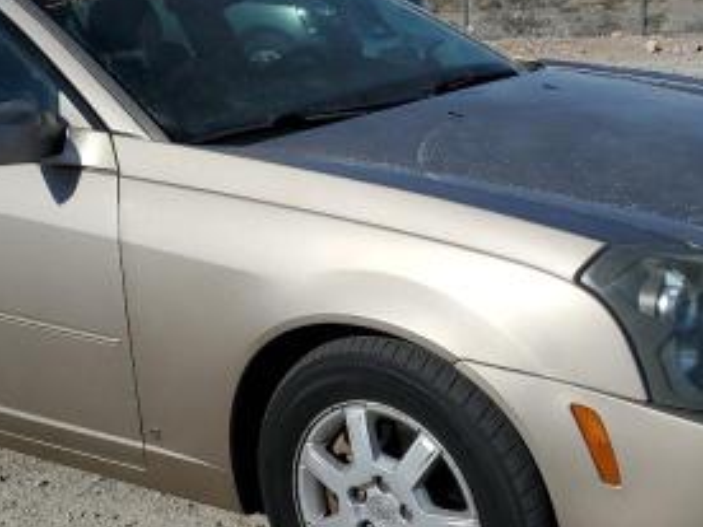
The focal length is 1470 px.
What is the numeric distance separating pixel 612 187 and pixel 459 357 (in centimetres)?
61

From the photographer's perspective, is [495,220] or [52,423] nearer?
[495,220]

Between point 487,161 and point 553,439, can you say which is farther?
point 487,161

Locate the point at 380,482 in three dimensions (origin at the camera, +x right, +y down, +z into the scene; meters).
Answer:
(0.07, 0.49, 3.28)

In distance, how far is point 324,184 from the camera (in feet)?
11.1

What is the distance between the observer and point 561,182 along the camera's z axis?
3.36 m

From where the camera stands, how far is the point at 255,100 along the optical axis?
397cm

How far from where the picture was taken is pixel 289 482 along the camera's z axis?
3457mm

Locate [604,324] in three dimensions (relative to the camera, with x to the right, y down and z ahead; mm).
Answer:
(501, 121, 2908)

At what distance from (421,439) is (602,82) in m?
1.73

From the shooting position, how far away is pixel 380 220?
3234 millimetres

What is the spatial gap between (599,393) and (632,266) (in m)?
0.27

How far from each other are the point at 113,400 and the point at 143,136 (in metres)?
0.69

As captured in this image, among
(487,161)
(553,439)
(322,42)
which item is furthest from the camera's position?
(322,42)

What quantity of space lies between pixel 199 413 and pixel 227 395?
0.12 meters

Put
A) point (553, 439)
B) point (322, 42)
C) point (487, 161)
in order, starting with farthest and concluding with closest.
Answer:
point (322, 42), point (487, 161), point (553, 439)

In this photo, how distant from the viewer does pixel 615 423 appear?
2.90 meters

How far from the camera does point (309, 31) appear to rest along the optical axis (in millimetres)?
4392

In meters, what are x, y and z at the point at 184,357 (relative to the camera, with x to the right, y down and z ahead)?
(-0.41, 0.23, 3.57)

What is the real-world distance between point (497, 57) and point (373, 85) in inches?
28.1

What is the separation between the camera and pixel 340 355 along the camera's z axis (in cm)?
325

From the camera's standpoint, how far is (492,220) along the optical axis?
3103 mm

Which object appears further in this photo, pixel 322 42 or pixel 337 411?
pixel 322 42
